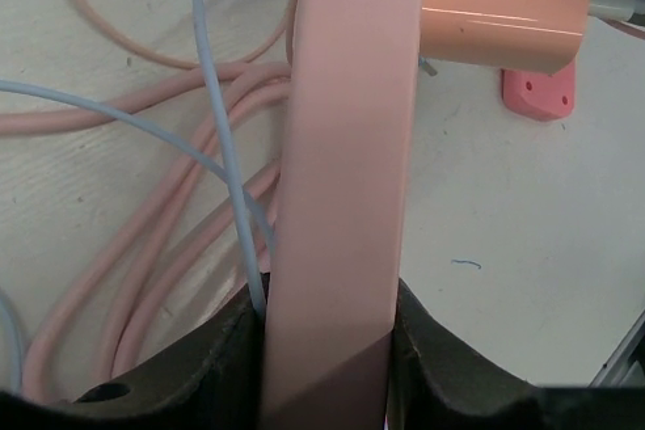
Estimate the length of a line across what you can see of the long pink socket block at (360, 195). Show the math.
Real size ≈ 2.6 cm
Endpoints: (281, 188), (405, 199)
Size in pixels = √((405 - 281)² + (199 - 188)²) = 124 px
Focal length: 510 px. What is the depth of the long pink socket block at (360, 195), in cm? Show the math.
Distance from the camera = focal length × real size / size in pixels = 510 × 2.6 / 124 = 10.7 cm
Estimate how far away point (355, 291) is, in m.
0.10
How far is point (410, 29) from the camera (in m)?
0.11
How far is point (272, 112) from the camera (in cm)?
24.3
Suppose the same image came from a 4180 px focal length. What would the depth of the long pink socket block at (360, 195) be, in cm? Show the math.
Distance from the camera = focal length × real size / size in pixels = 4180 × 2.6 / 124 = 87.6 cm
